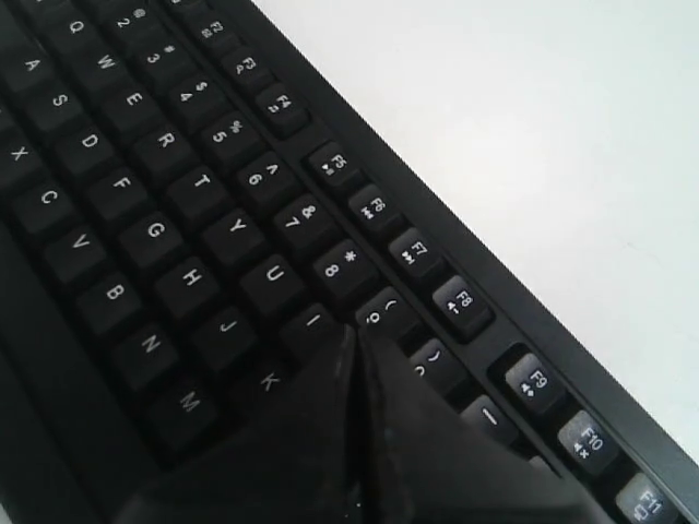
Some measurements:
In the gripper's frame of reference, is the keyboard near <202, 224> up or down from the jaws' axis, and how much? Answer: Go 0.021 m up.
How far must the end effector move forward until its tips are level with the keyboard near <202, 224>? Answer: Around 0.055 m to go.
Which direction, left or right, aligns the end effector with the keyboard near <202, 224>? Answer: Looks like left.
